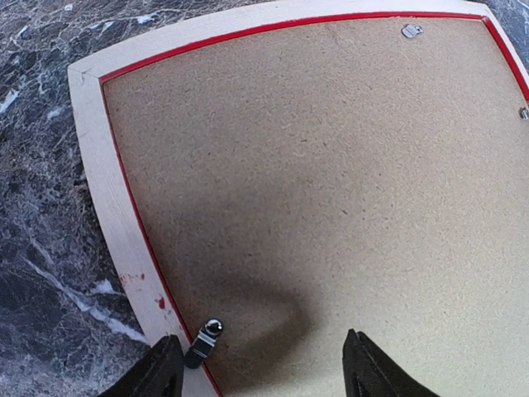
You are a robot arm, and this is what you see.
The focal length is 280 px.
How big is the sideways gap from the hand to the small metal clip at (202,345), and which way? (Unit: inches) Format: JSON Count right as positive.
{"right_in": -0.9}
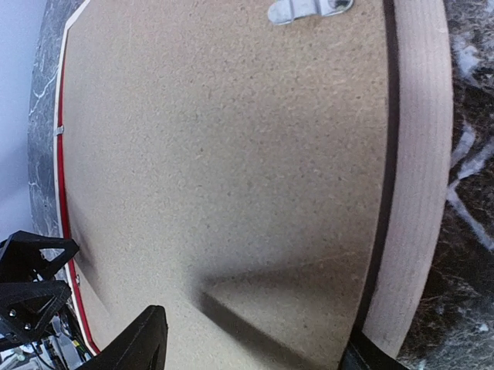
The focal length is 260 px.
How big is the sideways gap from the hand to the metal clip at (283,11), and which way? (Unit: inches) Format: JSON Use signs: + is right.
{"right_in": 0.6}
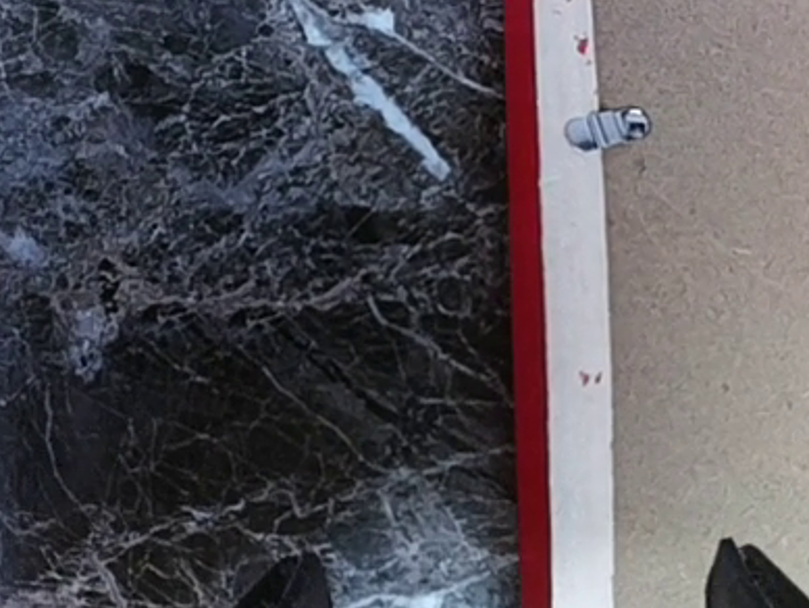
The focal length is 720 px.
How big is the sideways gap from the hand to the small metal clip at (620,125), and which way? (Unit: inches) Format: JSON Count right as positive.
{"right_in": 0.9}
